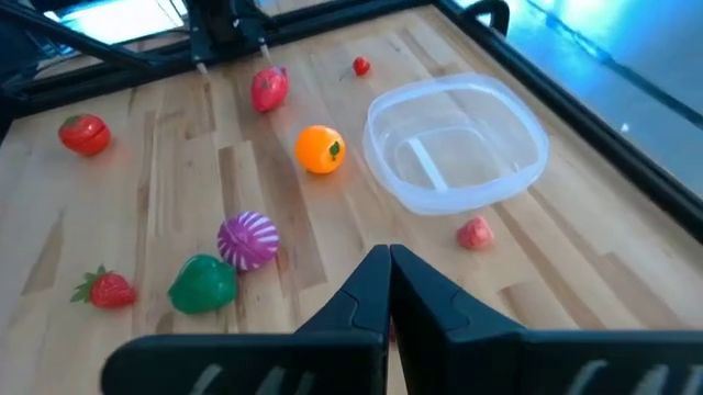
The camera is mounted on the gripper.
I need the 3D location of the tupperware in the camera's coordinate frame (x forward, y left, z up). What is it in centimetres? (42.2, -11.4, 6.9)
